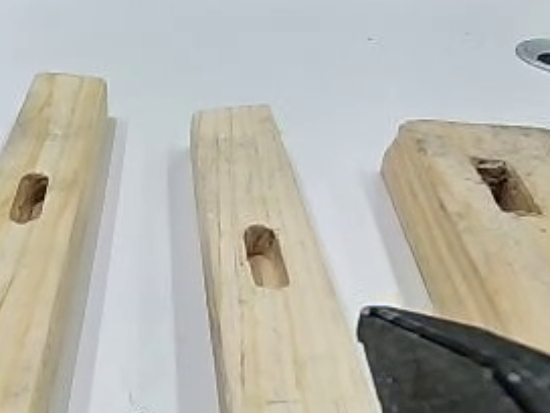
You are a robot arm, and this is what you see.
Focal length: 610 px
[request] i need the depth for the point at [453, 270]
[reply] I'd estimate 208 millimeters.
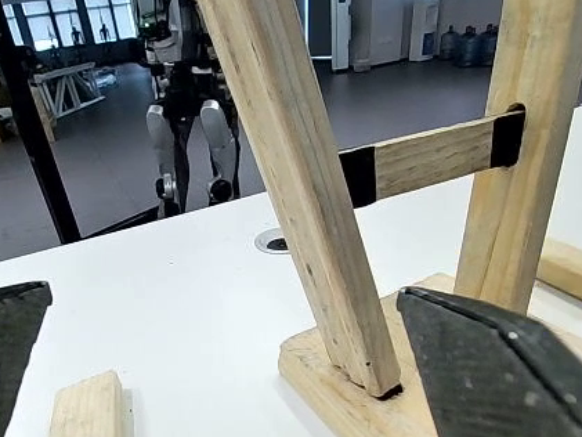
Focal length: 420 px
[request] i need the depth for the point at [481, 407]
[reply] I'd estimate 68 millimeters.
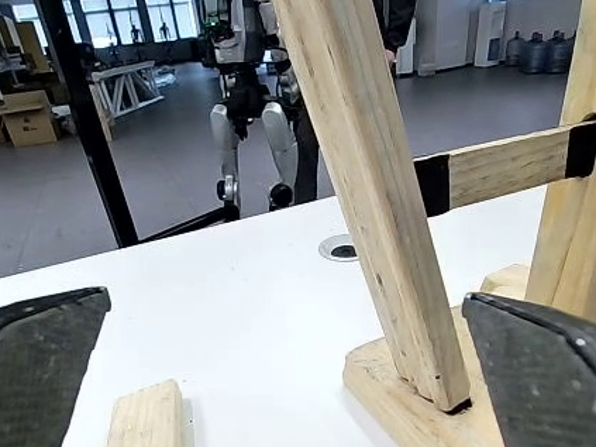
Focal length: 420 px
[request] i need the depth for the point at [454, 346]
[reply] I'd estimate 191 millimeters.
